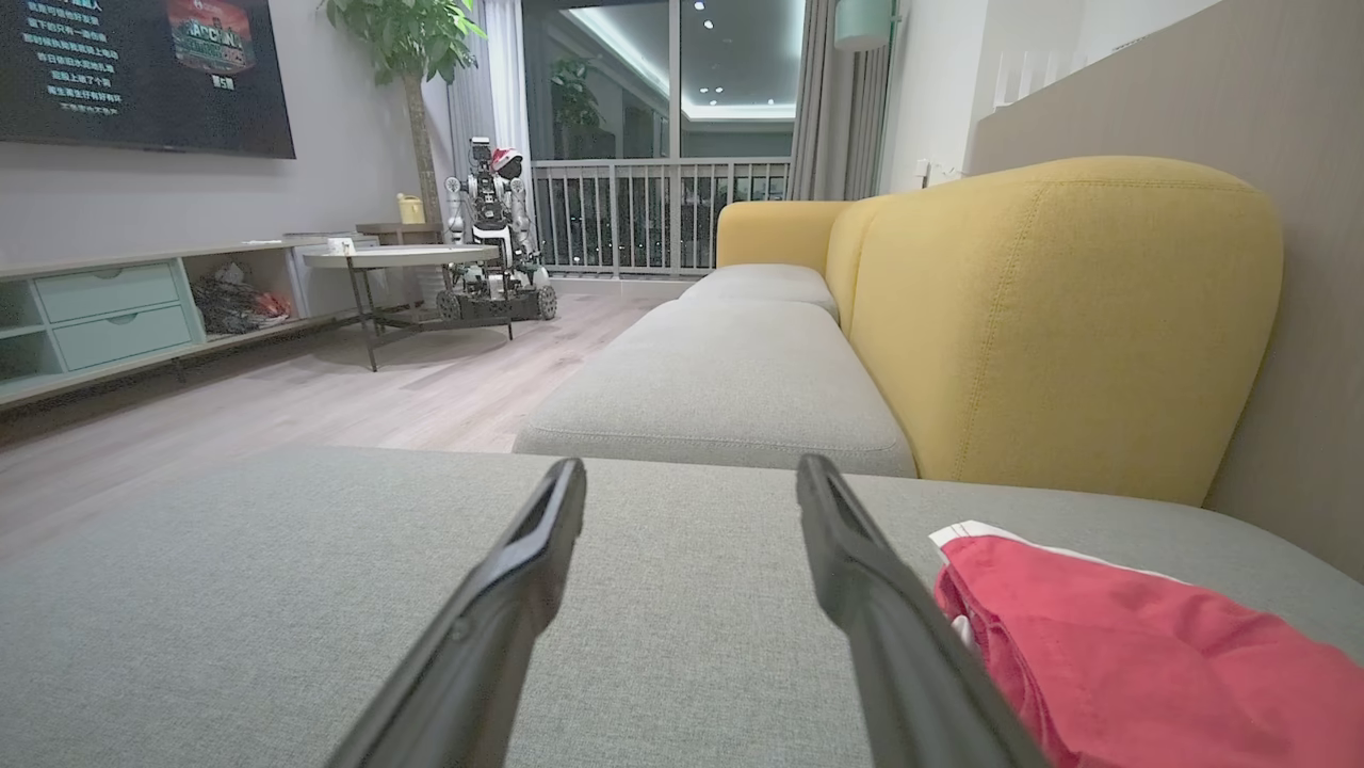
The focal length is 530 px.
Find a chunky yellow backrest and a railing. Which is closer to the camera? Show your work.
Chunky yellow backrest: at (1068, 297), depth ~ 53.8 cm
Railing: at (627, 211), depth ~ 415.9 cm
Compare the depths: 53.8 < 415.9
Answer: chunky yellow backrest
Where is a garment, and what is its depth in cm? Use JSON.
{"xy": [1153, 675], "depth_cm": 19.9}
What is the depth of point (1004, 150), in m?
1.374
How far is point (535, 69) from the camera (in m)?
3.979
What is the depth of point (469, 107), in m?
3.663
